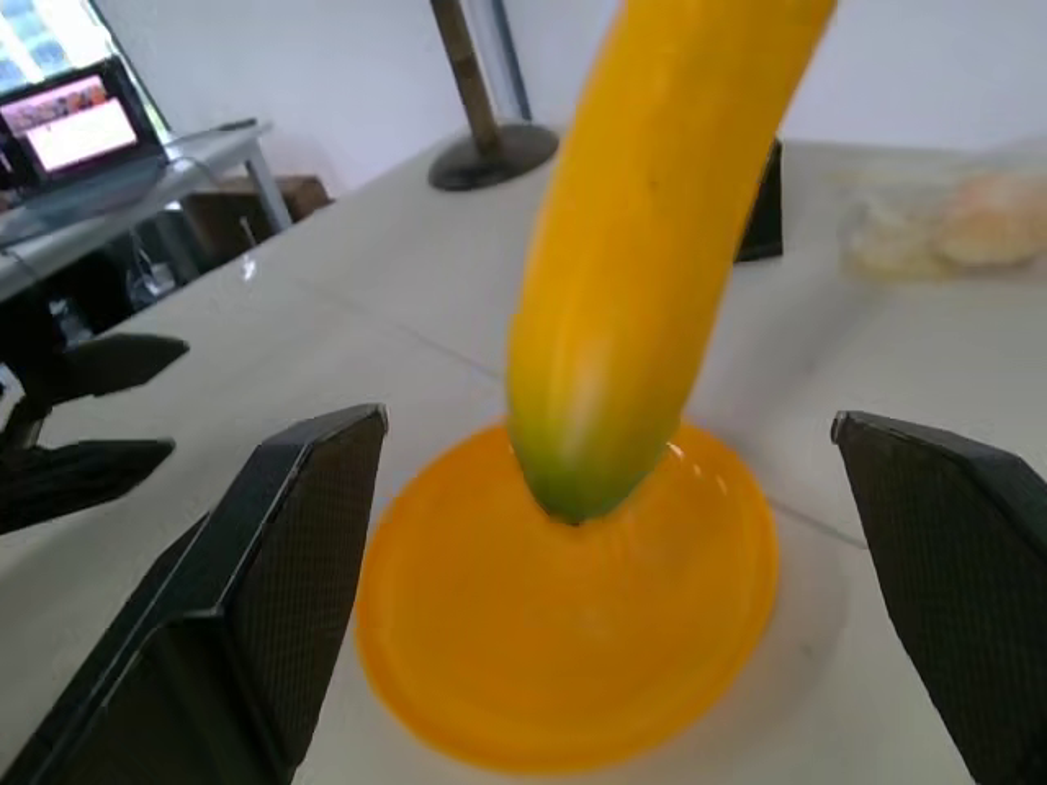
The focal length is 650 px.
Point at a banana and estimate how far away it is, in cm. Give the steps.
Location: (671, 205)
Edges: (546, 203), (728, 271)
Size in pixels = √((728 − 546)² + (271 − 203)²) = 194 px
Real size ≈ 2.4 cm
Depth = focal length × real size / size in pixels = 650 × 2.4 / 194 = 8.0 cm
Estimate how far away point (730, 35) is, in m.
0.076
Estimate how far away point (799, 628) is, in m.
0.261
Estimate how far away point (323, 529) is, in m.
0.075
